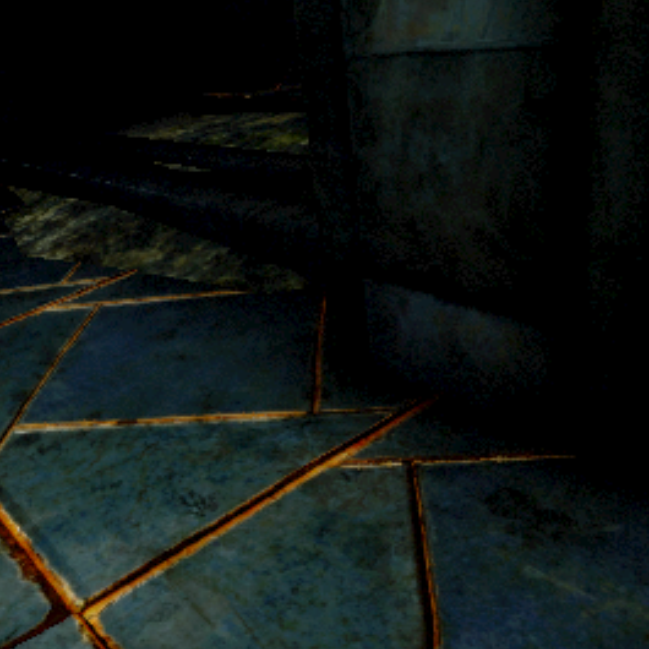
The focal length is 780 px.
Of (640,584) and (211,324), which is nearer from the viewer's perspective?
(640,584)

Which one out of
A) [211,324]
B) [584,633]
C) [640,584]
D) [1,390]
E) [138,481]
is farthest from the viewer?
[211,324]

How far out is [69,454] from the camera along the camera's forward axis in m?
1.33

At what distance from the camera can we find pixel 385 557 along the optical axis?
104 cm

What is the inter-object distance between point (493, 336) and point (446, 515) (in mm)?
305

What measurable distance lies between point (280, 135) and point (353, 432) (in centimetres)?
186

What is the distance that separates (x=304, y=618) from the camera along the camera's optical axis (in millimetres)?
947

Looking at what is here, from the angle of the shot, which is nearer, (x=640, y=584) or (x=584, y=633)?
(x=584, y=633)

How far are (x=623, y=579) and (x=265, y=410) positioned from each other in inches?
25.3

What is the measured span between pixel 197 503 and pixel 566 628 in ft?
1.74

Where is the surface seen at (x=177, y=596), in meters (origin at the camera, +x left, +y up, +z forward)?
(0.20, -0.36, 1.00)

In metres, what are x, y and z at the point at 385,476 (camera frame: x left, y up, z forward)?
(-0.08, -0.23, 1.20)

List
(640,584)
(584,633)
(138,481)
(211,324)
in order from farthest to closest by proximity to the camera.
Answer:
(211,324) → (138,481) → (640,584) → (584,633)

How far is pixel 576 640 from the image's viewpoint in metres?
0.89

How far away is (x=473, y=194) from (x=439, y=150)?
0.08 m

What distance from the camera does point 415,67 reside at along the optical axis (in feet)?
3.94

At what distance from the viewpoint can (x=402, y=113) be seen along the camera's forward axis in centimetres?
125

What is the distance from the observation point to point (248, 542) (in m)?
1.08

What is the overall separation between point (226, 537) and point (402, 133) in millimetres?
664

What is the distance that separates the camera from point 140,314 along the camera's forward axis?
188cm

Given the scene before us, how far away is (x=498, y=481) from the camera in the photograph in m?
1.16

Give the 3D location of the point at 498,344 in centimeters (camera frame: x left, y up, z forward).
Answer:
(-25, -4, 127)
